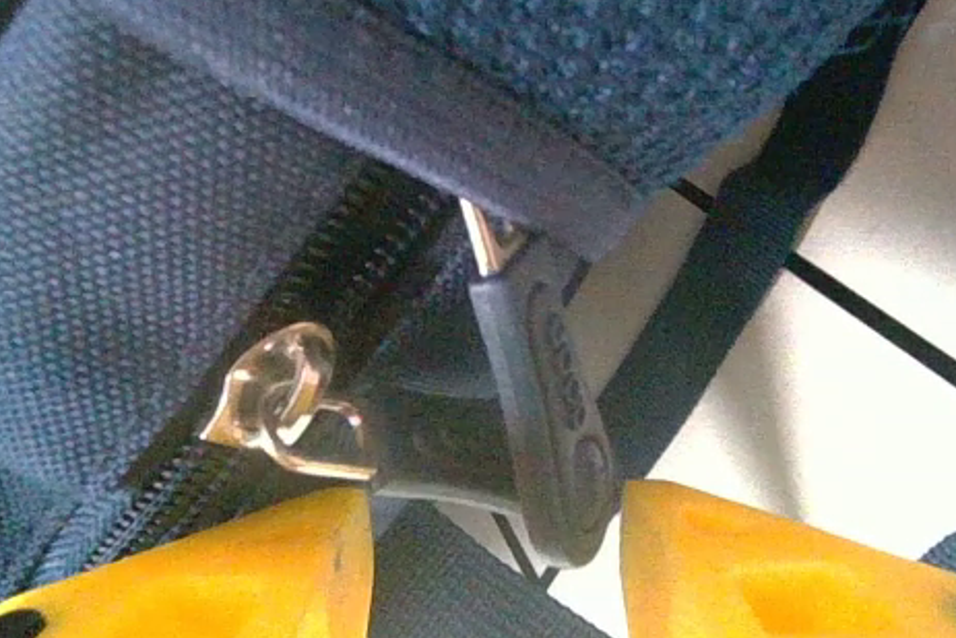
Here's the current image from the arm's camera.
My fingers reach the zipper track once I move 0.03 metres to the left, 0.02 metres up and 0.01 metres back.
